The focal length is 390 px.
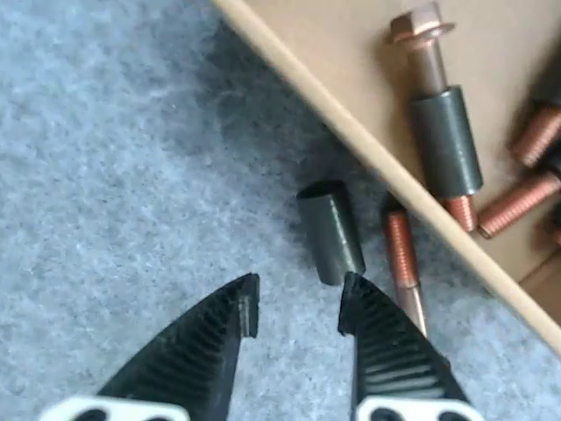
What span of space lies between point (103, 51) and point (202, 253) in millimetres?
78

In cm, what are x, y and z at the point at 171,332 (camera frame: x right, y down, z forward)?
(-2.9, 2.9, 9.5)

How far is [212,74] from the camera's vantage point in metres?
0.14

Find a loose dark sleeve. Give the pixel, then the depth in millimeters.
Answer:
[332, 230], 136 millimeters

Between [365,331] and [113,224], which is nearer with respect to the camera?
[365,331]

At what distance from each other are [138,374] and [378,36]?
121mm

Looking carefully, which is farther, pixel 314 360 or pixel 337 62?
pixel 314 360

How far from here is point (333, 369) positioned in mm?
166

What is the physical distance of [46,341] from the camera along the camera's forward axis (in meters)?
0.16

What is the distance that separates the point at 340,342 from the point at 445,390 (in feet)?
0.28

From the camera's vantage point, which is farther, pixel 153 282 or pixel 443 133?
pixel 153 282

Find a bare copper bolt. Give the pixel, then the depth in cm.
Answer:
[403, 264], 14.7 cm

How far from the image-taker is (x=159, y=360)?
3.41 inches

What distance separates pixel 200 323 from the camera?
0.10 metres

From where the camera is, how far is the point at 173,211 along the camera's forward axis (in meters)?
0.15

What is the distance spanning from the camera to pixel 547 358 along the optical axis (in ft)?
0.55

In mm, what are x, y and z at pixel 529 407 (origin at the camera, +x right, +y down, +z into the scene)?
(106, 87, 174)

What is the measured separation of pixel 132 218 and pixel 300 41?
87 millimetres

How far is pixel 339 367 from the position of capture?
0.17 meters
